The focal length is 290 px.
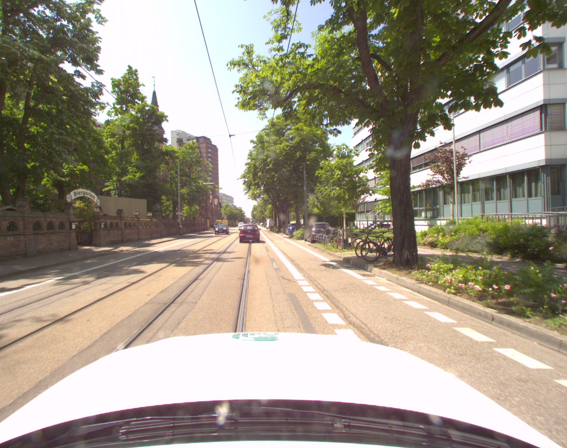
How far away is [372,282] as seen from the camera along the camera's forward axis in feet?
25.4

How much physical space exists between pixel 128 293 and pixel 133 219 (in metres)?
22.5

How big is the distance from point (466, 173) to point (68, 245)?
2665 centimetres

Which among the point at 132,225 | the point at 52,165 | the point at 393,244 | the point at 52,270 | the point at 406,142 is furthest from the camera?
the point at 132,225

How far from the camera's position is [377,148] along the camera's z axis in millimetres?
10366

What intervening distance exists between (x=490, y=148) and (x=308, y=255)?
14.6 meters

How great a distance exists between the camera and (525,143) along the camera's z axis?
17450mm

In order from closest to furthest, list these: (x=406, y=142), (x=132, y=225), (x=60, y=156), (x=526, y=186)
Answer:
(x=406, y=142), (x=60, y=156), (x=526, y=186), (x=132, y=225)

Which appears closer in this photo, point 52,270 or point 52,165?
point 52,270

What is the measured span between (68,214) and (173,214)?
32481mm

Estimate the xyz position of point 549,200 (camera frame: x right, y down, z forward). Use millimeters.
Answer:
(13443, -1181, 16625)

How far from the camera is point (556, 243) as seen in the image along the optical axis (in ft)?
30.7

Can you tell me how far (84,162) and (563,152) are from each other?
1308 inches

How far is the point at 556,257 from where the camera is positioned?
31.1ft

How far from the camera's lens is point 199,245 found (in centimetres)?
2105

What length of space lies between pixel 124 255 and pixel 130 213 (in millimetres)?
18406

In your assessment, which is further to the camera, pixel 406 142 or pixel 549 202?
pixel 549 202

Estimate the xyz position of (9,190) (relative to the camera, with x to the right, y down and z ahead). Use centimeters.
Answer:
(-1620, -198, 1548)

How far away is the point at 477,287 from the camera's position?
19.1 ft

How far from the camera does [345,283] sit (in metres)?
7.60

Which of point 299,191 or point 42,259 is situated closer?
point 42,259

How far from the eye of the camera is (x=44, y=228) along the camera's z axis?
14.5 meters

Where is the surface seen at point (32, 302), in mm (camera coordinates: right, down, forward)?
(-5505, 1705, 5807)
